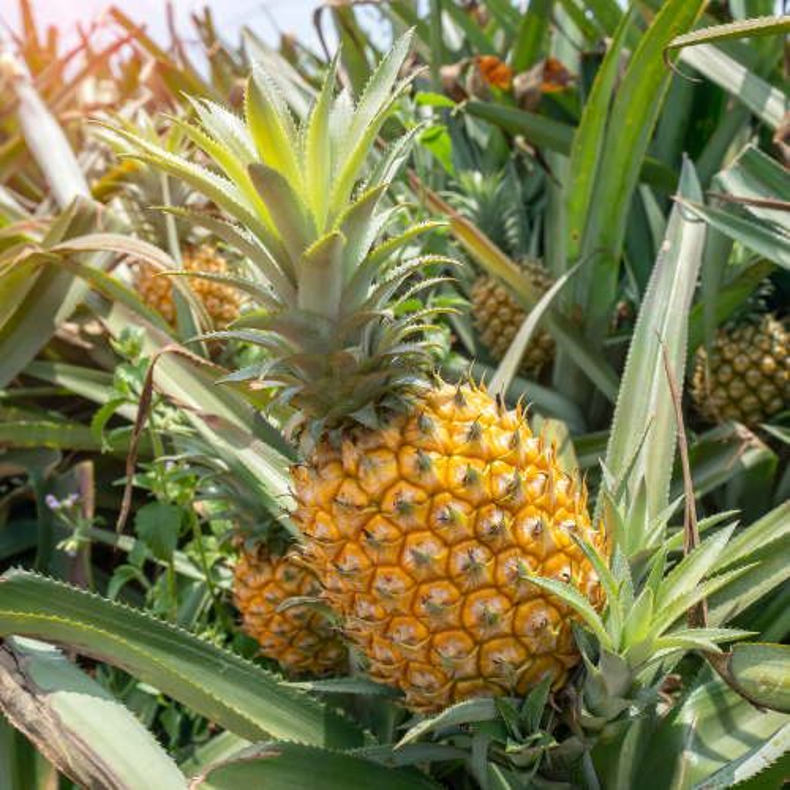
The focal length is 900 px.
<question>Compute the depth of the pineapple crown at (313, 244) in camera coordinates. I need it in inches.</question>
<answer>Roughly 15.7 inches</answer>
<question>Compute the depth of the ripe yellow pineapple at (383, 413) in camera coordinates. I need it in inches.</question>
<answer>Roughly 17.0 inches</answer>
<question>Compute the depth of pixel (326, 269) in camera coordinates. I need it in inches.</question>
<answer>Roughly 16.3 inches</answer>
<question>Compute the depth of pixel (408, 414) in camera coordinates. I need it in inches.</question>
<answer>Roughly 16.8 inches</answer>
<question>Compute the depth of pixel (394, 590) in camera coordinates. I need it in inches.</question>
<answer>Roughly 16.0 inches</answer>
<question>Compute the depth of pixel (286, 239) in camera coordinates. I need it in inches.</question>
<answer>Roughly 16.5 inches</answer>
